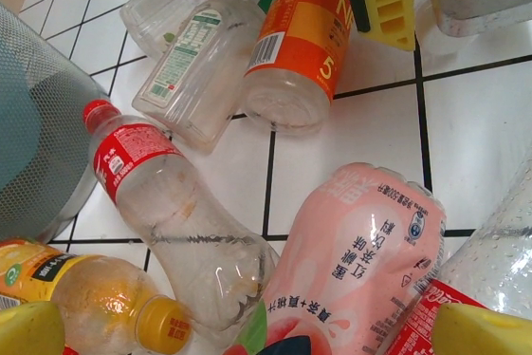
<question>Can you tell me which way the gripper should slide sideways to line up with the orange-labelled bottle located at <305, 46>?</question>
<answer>right</answer>
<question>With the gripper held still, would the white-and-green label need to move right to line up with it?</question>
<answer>yes</answer>
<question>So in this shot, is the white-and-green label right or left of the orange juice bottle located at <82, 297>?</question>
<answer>right</answer>
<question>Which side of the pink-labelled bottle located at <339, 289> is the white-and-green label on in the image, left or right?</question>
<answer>left</answer>
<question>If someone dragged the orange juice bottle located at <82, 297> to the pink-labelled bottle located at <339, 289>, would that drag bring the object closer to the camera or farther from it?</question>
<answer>closer</answer>
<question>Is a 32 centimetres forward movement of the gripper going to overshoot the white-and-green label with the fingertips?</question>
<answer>yes</answer>
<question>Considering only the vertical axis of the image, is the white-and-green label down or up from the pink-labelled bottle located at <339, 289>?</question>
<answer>up</answer>
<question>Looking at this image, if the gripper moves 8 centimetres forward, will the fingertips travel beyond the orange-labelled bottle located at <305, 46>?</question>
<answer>no</answer>
